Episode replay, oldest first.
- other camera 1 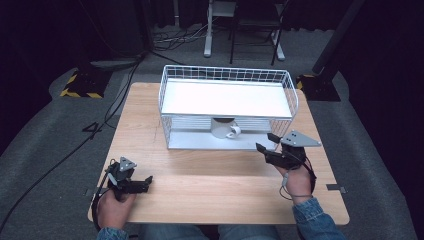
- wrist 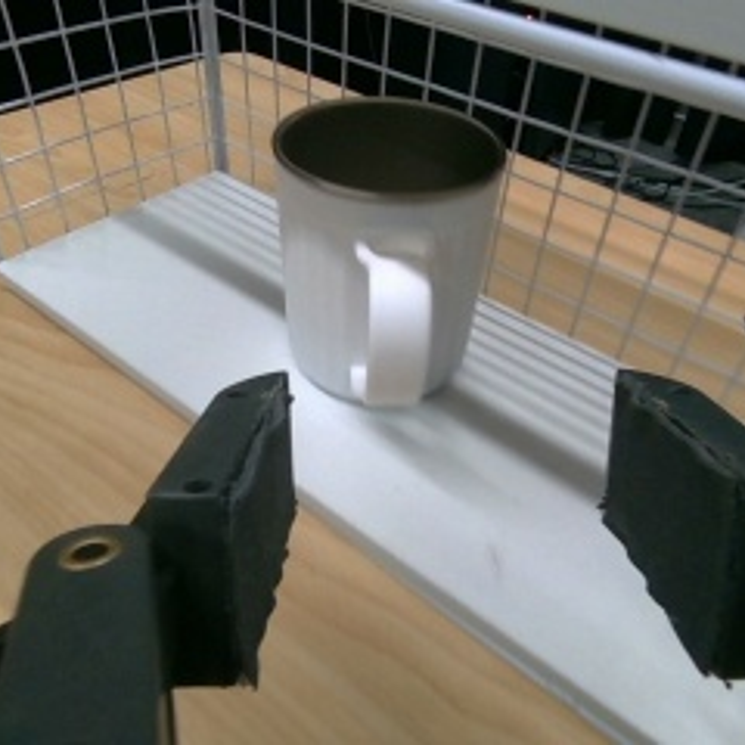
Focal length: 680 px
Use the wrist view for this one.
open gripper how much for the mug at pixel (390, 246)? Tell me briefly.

From the image, the width of the mug at pixel (390, 246) is estimated at 7.7 cm.

